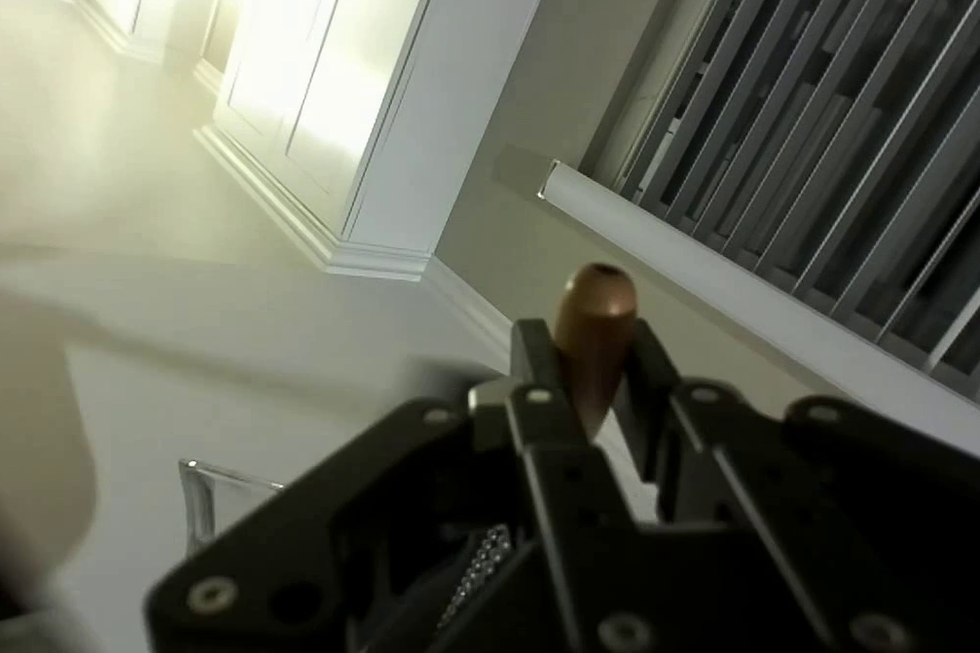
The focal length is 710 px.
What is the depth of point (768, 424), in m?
0.122
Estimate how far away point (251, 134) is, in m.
2.171
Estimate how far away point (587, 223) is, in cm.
166.6
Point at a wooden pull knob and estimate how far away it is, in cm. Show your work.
Location: (594, 325)
Opposite edges: (554, 339), (625, 357)
Apparent size = sqrt((625 - 554)**2 + (357 - 339)**2) = 73 px
Real size ~ 1.6 cm
Distance from the camera = focal length * real size / apparent size = 710 * 1.6 / 73 = 15.6 cm
